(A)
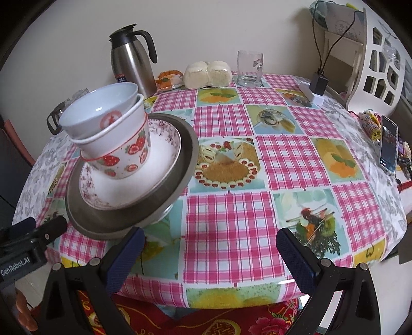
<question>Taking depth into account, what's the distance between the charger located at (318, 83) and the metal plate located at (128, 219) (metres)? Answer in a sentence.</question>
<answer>Going straight from the charger located at (318, 83) to the metal plate located at (128, 219) covers 0.556 m.</answer>
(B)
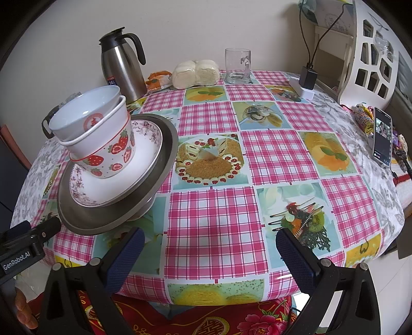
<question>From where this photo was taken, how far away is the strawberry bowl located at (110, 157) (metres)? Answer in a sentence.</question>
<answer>The distance between the lens and the strawberry bowl located at (110, 157) is 0.178 m.</answer>
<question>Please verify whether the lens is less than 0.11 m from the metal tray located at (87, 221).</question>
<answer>no</answer>
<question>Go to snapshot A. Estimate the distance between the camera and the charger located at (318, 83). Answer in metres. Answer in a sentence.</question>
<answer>The scene depth at the charger located at (318, 83) is 0.320 m.</answer>
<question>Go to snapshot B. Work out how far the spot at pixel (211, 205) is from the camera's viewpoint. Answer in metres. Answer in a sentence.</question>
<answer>Along the camera's viewing axis, the spot at pixel (211, 205) is 0.216 m out.</answer>
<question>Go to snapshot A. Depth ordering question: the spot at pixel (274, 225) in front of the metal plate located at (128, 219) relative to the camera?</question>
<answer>no</answer>
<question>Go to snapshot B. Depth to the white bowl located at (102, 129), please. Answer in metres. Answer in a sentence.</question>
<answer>The white bowl located at (102, 129) sits 0.147 m from the camera.</answer>
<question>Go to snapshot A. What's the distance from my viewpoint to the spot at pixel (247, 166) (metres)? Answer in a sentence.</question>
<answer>The camera is separated from the spot at pixel (247, 166) by 0.254 m.</answer>
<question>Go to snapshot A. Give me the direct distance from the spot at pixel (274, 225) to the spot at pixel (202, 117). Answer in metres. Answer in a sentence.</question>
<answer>The direct distance between the spot at pixel (274, 225) and the spot at pixel (202, 117) works out to 0.270 m.</answer>
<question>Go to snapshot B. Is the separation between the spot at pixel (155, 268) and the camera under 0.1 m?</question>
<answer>no</answer>
